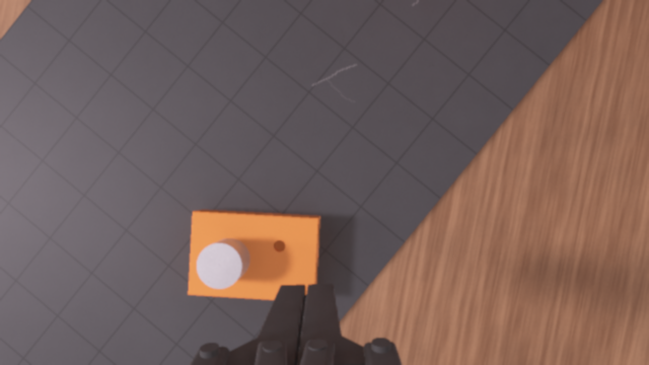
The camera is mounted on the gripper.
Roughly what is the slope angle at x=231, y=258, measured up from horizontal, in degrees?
0
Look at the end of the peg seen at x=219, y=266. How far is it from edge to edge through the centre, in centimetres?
2
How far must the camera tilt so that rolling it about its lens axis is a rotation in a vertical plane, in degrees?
88
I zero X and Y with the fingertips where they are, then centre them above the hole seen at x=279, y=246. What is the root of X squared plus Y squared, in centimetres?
2
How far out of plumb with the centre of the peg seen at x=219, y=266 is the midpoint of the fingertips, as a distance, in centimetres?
5
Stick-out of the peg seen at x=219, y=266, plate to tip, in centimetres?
2
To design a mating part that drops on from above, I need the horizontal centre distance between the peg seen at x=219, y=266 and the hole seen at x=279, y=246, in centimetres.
3
